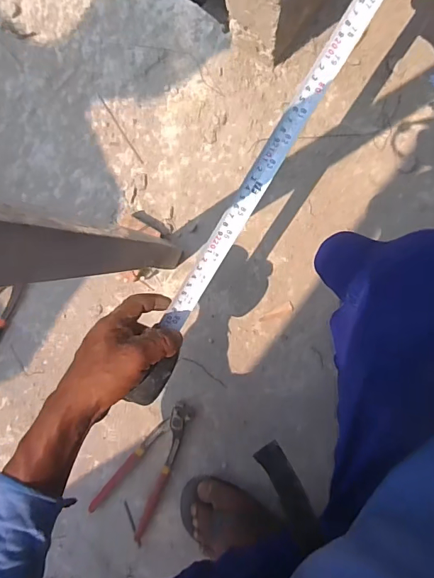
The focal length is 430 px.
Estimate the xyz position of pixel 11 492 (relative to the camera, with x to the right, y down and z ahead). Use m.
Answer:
(-0.151, 0.150, 0.315)

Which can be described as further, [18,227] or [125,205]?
[125,205]

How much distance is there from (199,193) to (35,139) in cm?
25.3

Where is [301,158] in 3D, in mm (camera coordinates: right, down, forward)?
(119, -186, 607)

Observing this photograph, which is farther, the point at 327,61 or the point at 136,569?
the point at 136,569

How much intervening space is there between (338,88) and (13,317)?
569mm

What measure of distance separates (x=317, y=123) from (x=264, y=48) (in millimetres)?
120

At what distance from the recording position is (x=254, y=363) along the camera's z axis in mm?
627

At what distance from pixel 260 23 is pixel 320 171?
0.662 feet

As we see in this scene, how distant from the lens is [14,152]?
0.63m

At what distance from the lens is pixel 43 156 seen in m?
0.63

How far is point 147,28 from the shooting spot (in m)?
0.60

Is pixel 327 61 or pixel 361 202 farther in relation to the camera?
pixel 361 202

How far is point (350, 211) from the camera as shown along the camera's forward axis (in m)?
0.60

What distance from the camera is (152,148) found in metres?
0.61

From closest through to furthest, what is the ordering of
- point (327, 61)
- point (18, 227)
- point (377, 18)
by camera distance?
point (18, 227) → point (327, 61) → point (377, 18)

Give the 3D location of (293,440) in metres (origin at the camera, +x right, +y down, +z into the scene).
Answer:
(0.111, 0.220, 0.620)

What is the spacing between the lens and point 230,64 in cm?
59.6

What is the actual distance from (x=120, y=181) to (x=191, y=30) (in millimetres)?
233

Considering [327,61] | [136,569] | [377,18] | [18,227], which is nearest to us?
[18,227]

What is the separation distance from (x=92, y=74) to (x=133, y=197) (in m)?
0.19

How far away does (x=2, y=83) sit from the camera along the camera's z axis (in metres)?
0.62

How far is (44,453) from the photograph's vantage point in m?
0.33
